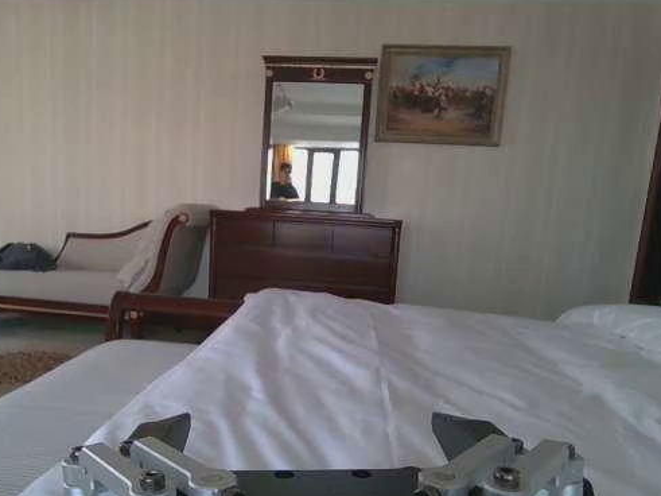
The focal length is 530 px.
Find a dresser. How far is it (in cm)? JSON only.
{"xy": [304, 252], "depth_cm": 324.2}
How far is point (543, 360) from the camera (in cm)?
112.9
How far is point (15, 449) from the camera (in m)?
0.958
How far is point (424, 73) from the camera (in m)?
3.437
